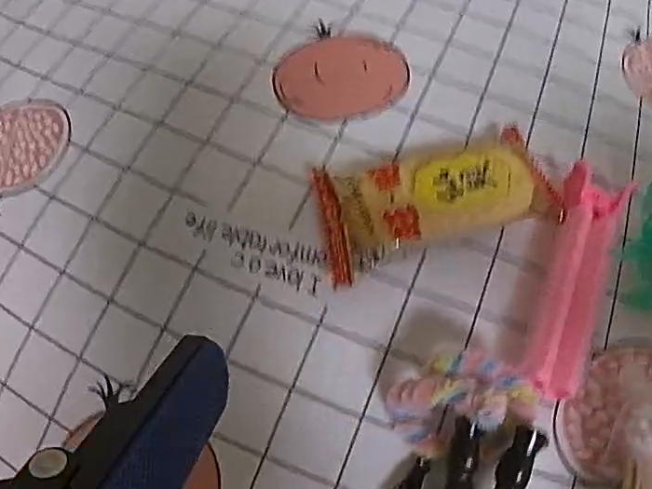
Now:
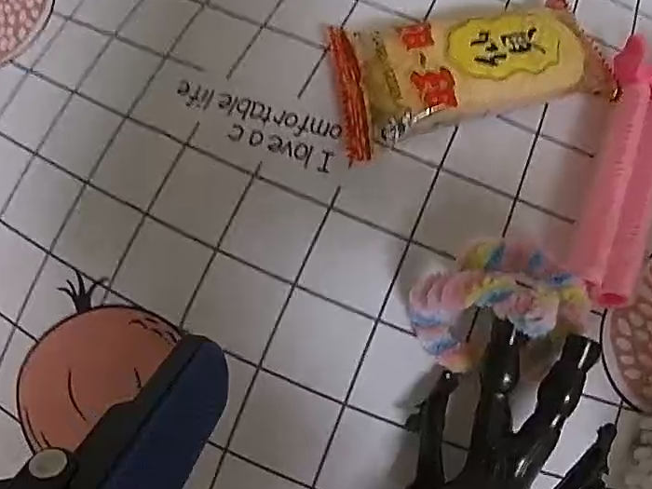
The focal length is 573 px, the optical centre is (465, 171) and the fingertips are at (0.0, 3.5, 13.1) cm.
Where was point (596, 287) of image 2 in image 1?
[545, 385]
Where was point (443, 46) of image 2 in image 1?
[409, 185]
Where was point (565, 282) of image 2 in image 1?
[514, 383]
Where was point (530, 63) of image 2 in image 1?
[484, 197]
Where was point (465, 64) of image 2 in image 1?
[428, 201]
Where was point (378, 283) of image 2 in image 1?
[361, 387]
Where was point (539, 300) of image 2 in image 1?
[490, 399]
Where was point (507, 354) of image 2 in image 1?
[468, 443]
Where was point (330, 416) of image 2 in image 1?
out of view
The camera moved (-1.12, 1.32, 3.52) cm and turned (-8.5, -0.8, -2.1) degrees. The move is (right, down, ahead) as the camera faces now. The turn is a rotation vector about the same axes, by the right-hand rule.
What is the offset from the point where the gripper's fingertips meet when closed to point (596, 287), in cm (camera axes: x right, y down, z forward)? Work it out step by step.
Same point in image 1: (545, 385)
Lens distortion: small
Without the rotation = (545, 385) rotated by (8.5, 0.8, 2.1) degrees = (544, 296)
Shift in x = 544 - 596 = -52 px
Pixels from centre = 544 - 465 = 79 px
Depth = (focal length * move right - pixels from centre * move ahead) / shift = (573 * (-1.12) - 79 * 3.52) / (-52) = (-641.76 - 278.08) / (-52) = -919.84 / (-52) = 17.7 cm
Right of the camera: about 4.2 cm
Down from the camera: about 3.7 cm
From the fingertips = (right, down, depth) - fingertips = (4.2, 3.7, 17.7) - (0.0, 3.5, 13.1) = (4.2, 0.2, 4.6) cm
Is that point where the fingertips would close? no
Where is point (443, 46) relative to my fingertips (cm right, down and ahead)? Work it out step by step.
Same point in image 1: (409, 185)
Lens distortion: small
Without the rotation = (409, 185) rotated by (8.5, 0.8, 2.1) degrees = (418, 98)
Shift in y = 98 - 46 = 52 px
Pixels from centre = 98 - 171 = -73 px
Depth = (focal length * move down - pixels from centre * move ahead) / shift = (573 * 1.32 - (-73) * 3.52) / 52 = (756.36 - (-256.96)) / 52 = 1013.32 / 52 = 19.5 cm
Right of the camera = (x - centre x) * depth / focal length = (443 - 465) * 19.5 / 573 = -0.7 cm
Down from the camera = (y - centre y) * depth / focal length = (46 - 171) * 19.5 / 573 = -4.3 cm
From the fingertips = (right, down, depth) - fingertips = (-0.7, -4.3, 19.5) - (0.0, 3.5, 13.1) = (-0.7, -7.8, 6.4) cm
Is that point where the fingertips would close? no
